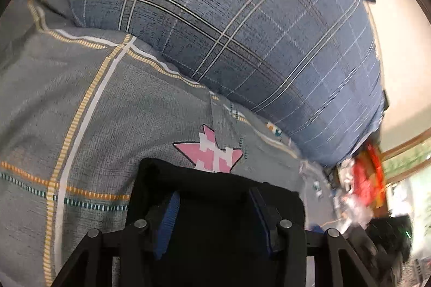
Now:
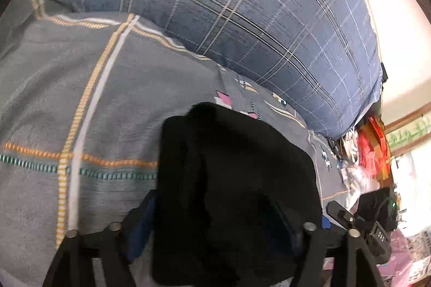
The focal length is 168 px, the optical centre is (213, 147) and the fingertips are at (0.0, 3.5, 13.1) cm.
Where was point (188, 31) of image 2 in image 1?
[184, 56]
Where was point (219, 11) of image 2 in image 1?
[216, 38]
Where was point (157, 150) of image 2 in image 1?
[132, 188]
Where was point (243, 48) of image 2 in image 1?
[239, 77]
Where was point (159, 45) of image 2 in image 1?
[151, 72]
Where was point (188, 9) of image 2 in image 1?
[185, 34]
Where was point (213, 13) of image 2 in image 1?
[210, 40]
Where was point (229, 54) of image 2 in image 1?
[225, 81]
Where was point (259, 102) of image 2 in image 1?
[250, 134]
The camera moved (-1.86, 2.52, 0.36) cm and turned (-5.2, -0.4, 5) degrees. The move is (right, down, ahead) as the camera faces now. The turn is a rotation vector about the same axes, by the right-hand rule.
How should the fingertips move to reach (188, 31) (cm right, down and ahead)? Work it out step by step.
In image 1: (184, 56)
Lens distortion: large, but it mostly cancels out here
Corrected for the turn = (184, 56) rotated by (5.2, 0.4, -5) degrees = (175, 38)
Shift in x = 175 − 188 = -13 px
Pixels from centre = 175 − 213 = -38 px
Depth = (focal length × move right − pixels from centre × move ahead) / shift = (168 × (-1.86) − (-38) × 0.36) / (-13) = (-312.48 − (-13.68)) / (-13) = -298.8 / (-13) = 23.0 cm
Right of the camera ≈ -4.1 cm
Down from the camera ≈ -19.3 cm
Offset = (right, down, depth) − fingertips = (-4.1, -19.3, 23.0) − (0.0, 3.5, 13.1) = (-4.1, -22.8, 9.9) cm
Would closing now pinch that exact spot? no
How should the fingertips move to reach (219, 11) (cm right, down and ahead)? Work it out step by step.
In image 1: (216, 38)
Lens distortion: too large to triangulate
Depth by eye ≈ 20.1 cm
Right of the camera ≈ 1.0 cm
Down from the camera ≈ -21.4 cm
Offset = (right, down, depth) − fingertips = (1.0, -21.4, 20.1) − (0.0, 3.5, 13.1) = (1.0, -24.9, 7.0) cm
Would closing now pinch that exact spot? no
